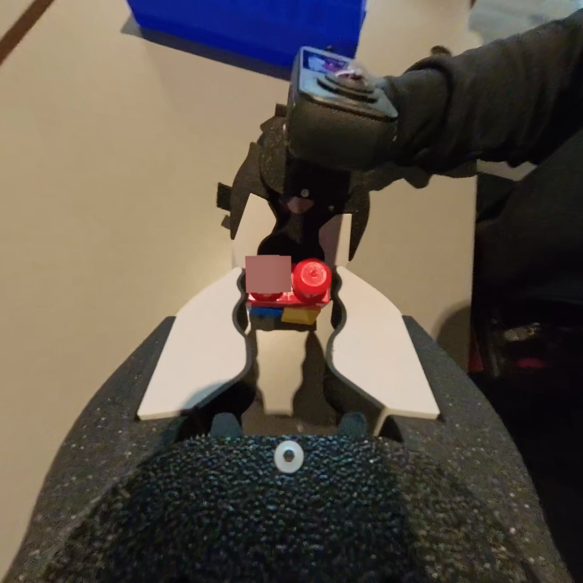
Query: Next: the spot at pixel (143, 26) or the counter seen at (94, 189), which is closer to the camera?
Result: counter seen at (94, 189)
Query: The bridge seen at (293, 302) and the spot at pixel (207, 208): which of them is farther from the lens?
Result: spot at pixel (207, 208)
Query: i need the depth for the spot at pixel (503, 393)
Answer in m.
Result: 0.231
